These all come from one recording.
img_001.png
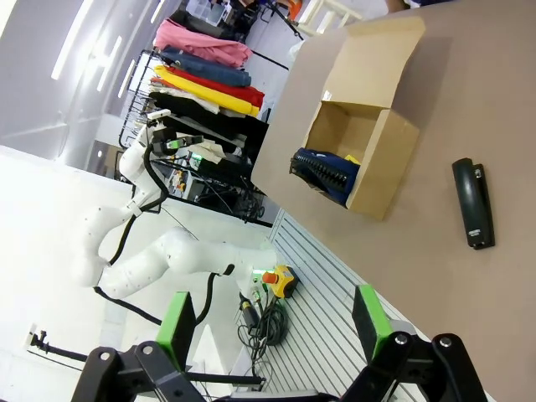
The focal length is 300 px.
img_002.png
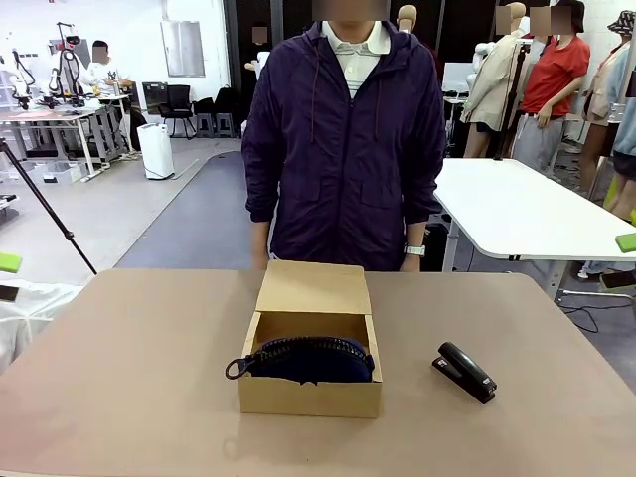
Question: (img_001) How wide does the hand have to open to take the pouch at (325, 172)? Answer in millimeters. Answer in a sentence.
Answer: The true width of the pouch at (325, 172) is 71 millimeters.

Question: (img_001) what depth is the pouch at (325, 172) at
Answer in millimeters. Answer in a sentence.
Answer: The distance from the camera to the pouch at (325, 172) comes out to 518 millimeters.

